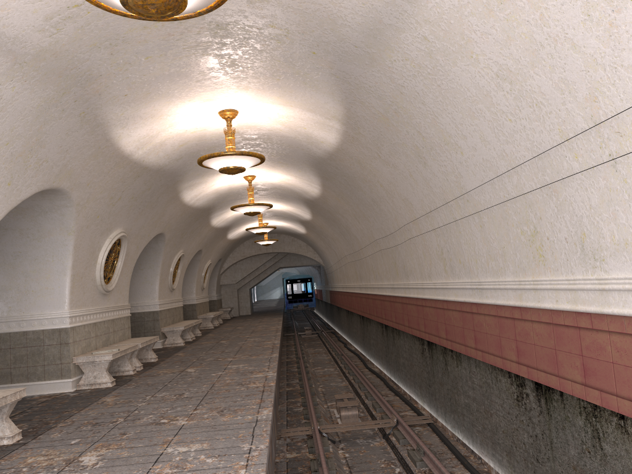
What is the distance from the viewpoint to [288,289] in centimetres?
3921

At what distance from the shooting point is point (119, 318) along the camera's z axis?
36.1 feet

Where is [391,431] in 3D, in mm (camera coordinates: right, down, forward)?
(1149, 2960, 8321)

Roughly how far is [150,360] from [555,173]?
9.48 m

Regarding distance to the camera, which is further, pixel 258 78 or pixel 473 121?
pixel 258 78

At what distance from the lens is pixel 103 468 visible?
4.40 meters

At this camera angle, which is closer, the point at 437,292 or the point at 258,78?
the point at 258,78

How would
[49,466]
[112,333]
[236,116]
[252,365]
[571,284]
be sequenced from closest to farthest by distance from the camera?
[571,284] → [49,466] → [236,116] → [252,365] → [112,333]

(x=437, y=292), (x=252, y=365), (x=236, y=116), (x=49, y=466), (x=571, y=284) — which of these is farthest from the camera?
(x=252, y=365)

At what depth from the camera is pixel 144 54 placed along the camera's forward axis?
230 inches

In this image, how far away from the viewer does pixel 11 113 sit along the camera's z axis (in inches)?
210

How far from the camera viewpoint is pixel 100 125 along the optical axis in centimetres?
687

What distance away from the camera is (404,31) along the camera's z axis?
15.2 feet

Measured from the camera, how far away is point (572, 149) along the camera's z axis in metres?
3.77

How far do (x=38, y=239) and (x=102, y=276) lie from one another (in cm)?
165

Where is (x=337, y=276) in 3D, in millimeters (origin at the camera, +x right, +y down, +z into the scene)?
(903, 1615, 22549)

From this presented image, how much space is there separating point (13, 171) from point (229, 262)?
2121 cm

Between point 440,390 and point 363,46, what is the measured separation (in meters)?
5.63

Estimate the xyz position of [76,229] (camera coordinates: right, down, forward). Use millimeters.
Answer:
(-3628, -117, 8303)

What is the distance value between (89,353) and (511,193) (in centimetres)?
707

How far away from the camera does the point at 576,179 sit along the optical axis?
386 cm

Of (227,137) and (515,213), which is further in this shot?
(227,137)

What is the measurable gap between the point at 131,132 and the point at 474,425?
6080mm
